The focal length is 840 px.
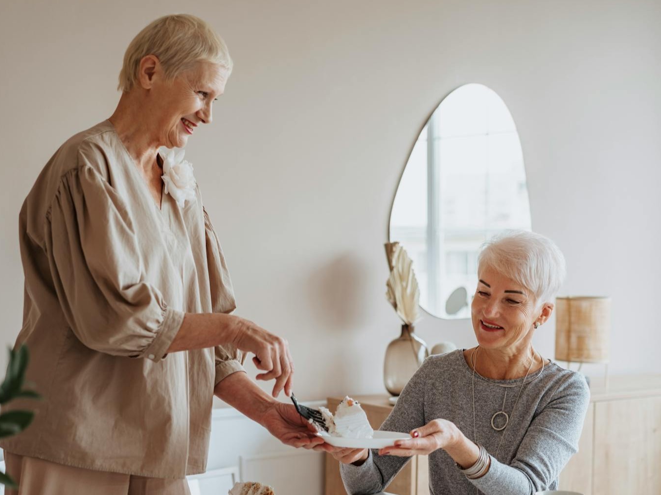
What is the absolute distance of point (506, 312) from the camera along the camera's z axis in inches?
80.5

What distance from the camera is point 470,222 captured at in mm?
3422

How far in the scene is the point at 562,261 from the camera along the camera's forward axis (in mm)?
2129

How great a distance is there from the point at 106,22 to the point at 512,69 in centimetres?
174

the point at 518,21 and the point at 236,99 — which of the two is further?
the point at 518,21

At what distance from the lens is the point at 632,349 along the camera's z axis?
3.97m

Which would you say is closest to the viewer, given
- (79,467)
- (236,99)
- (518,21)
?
(79,467)

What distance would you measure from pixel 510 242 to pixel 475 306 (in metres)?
0.18

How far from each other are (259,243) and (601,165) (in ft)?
5.98

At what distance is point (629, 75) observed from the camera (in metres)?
3.96

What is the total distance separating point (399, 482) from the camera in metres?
2.76

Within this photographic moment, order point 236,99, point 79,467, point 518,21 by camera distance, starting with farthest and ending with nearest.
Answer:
point 518,21 → point 236,99 → point 79,467

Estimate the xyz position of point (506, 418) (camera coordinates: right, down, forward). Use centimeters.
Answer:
(42, 41, 200)

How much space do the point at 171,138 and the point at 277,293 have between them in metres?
1.37

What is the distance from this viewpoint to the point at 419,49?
326 cm

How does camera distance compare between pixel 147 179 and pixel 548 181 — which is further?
pixel 548 181

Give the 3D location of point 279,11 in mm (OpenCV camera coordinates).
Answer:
(-177, -813, 2913)

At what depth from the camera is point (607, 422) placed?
3.16m

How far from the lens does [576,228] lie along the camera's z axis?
375 centimetres

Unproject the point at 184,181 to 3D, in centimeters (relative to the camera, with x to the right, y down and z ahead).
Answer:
(-28, -13, 160)

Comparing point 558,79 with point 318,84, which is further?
point 558,79

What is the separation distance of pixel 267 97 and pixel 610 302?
175 centimetres

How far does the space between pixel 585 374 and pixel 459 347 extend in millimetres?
760
